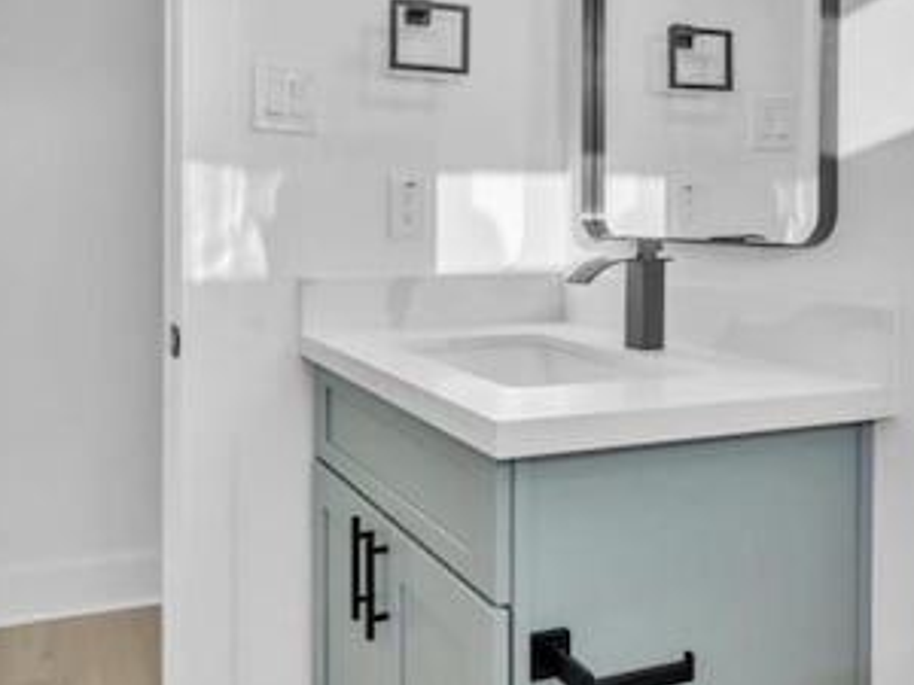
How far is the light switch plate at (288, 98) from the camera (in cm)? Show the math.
Opposite edges: (283, 64), (283, 133)
Actual size ≈ 10.8 cm
Apparent size = 133 − 64 = 69 px
Focal length ≈ 910 px
Depth = focal length × actual size / apparent size = 910 × 10.8 / 69 = 142.4 cm
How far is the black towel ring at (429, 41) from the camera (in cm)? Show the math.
Opposite edges: (387, 36), (471, 36)
Actual size ≈ 13.9 cm
Apparent size = 471 − 387 = 84 px
Depth = focal length × actual size / apparent size = 910 × 13.9 / 84 = 150.6 cm
